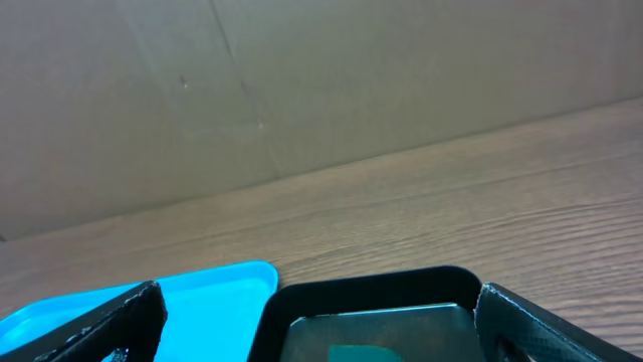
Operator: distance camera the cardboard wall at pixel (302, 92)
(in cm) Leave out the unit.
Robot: 57.5
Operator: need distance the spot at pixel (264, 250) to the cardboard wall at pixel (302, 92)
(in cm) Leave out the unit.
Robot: 28.4
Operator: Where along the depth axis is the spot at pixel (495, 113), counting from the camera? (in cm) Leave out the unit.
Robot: 57.2
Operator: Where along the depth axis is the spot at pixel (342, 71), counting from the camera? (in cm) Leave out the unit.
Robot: 55.5
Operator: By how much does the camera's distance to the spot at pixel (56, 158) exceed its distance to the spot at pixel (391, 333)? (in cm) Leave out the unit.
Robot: 39.2
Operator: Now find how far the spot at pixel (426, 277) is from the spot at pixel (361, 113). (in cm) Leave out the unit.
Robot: 36.7
